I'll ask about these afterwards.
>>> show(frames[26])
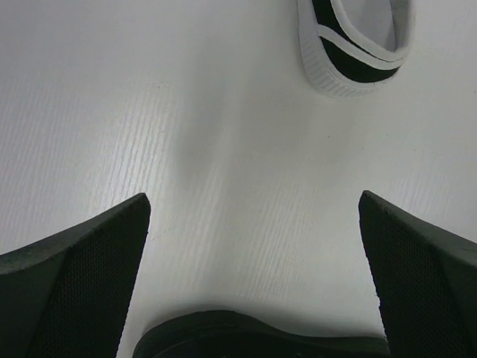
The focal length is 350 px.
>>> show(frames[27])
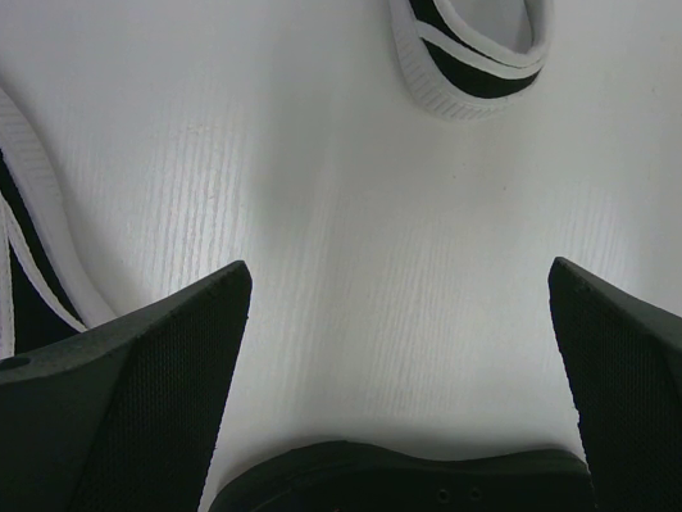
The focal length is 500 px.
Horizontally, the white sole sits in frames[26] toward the right.
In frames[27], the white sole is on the left.
